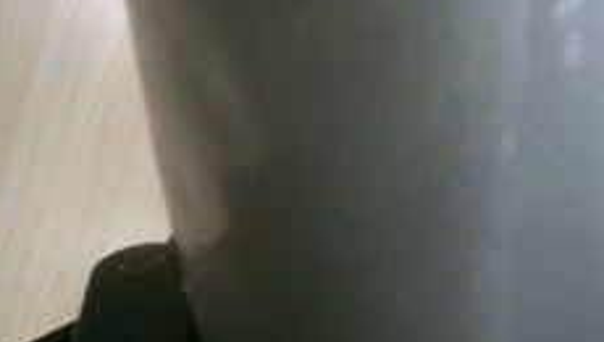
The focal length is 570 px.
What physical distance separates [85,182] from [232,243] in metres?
0.278

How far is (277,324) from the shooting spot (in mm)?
63

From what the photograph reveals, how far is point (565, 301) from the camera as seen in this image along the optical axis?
0.059 m

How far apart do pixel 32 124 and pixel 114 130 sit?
7.0 cm

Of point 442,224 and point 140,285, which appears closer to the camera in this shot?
point 442,224

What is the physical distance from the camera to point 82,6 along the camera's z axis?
0.859 feet

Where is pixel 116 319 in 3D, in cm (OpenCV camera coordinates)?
(-2.2, 1.7, 7.2)

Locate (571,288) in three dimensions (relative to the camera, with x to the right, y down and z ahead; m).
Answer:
(0.028, 0.012, 0.058)

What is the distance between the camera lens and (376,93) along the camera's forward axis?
5.2cm

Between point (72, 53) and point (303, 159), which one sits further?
point (72, 53)

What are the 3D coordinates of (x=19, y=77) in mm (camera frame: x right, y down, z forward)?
(-113, -38, 240)

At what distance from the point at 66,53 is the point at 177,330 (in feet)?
0.737

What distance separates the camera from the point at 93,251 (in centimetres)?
35.5

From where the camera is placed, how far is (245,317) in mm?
65

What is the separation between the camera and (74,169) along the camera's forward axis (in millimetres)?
304

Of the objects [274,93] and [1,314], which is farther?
[1,314]

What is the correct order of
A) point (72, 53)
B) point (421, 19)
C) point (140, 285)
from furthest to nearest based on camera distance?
point (72, 53)
point (140, 285)
point (421, 19)

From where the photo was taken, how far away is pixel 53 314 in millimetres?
336

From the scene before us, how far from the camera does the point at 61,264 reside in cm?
32.5

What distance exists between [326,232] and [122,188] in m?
0.324

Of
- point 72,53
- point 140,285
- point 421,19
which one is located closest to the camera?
point 421,19
